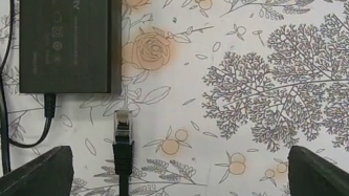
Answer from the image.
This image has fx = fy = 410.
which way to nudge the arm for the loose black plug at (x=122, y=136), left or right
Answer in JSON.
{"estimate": "left"}
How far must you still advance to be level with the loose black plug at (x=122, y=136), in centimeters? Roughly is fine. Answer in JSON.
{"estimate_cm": 8}
